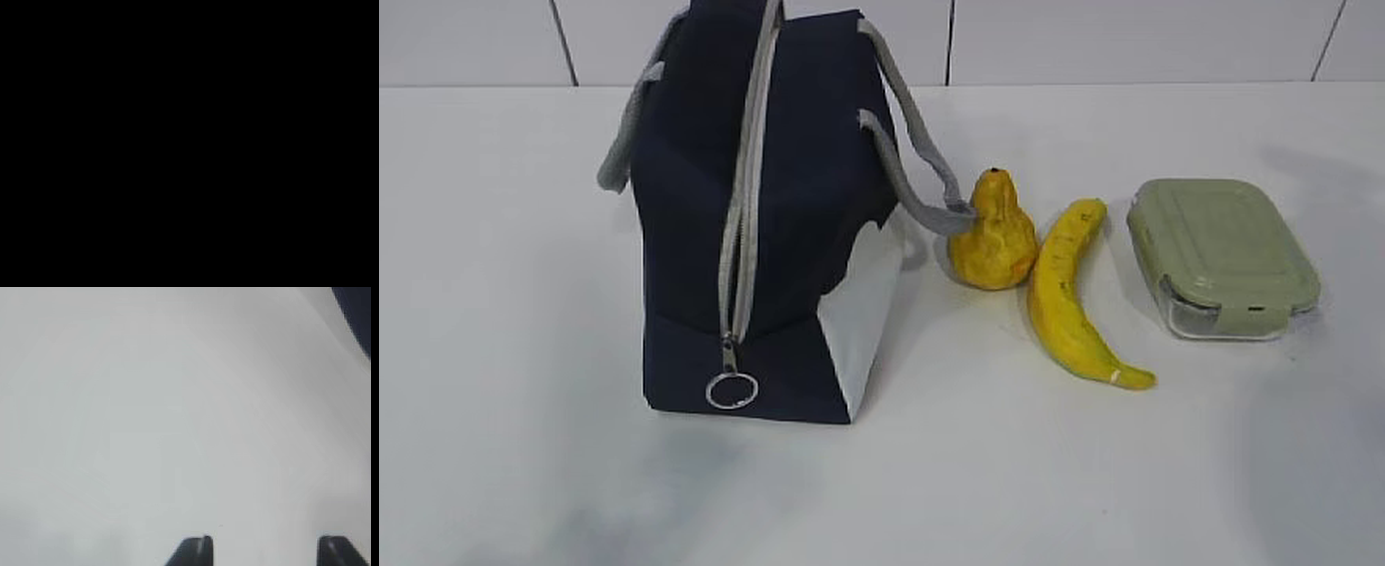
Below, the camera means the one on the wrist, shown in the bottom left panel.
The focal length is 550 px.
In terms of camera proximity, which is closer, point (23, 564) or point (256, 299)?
point (23, 564)

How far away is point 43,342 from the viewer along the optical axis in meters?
0.521

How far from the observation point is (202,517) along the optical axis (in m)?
0.381

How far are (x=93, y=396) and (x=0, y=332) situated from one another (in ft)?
0.434

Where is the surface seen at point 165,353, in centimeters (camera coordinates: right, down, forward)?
(-1.7, -6.4, 48.8)

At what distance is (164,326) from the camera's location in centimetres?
51.1

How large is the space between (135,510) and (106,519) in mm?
21

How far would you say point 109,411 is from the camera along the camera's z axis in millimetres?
456

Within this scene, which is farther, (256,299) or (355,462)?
(256,299)

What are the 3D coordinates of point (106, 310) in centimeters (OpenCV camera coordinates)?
(-7.4, -11.0, 53.8)

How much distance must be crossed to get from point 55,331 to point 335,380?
26.1cm

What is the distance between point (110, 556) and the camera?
375 mm

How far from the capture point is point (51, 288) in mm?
571

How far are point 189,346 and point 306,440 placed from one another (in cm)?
14.5

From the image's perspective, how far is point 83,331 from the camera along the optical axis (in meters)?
0.523

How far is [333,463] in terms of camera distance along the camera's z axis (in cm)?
39.0

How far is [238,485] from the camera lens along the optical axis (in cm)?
39.2

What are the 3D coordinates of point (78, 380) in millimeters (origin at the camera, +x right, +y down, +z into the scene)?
(-89, -39, 483)

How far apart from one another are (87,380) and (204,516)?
172mm

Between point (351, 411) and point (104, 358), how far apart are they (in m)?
0.219
